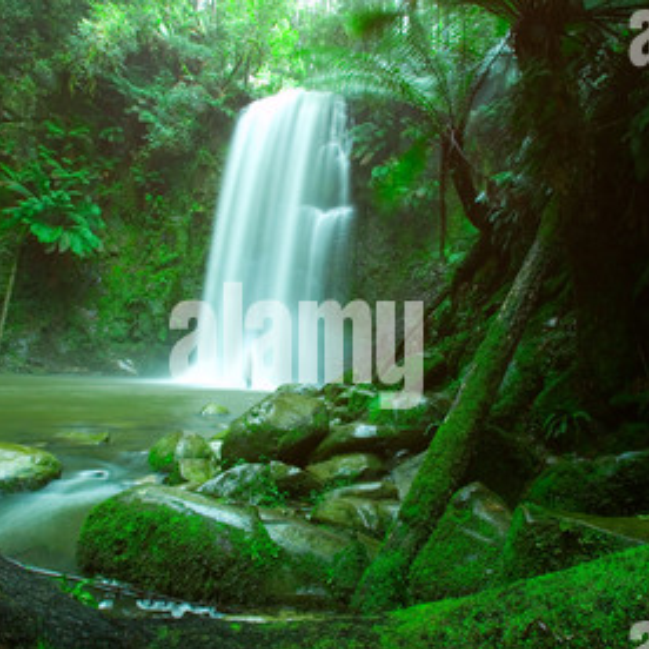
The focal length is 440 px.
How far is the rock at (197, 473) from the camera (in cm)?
355.9
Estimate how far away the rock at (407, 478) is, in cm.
313.9
